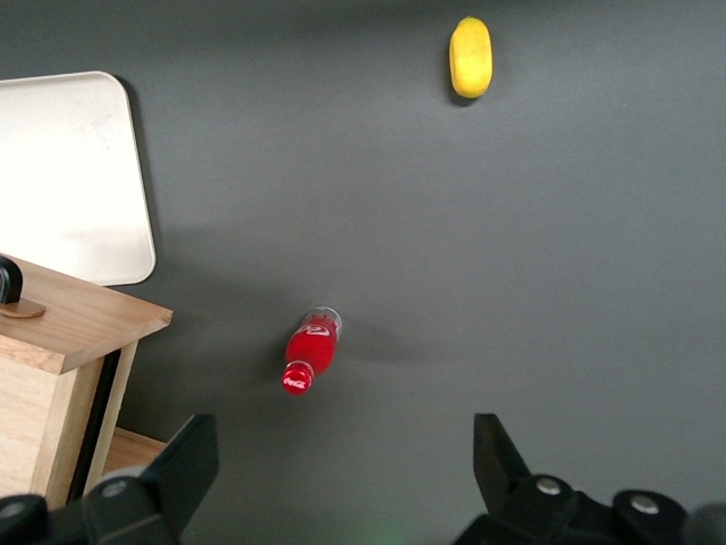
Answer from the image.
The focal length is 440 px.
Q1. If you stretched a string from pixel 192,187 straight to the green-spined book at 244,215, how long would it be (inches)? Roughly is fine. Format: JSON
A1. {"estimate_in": null}

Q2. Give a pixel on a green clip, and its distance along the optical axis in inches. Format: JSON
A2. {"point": null, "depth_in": null}

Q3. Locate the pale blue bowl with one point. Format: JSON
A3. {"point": null}

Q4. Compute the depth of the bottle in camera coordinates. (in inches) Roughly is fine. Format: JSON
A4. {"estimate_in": 18}

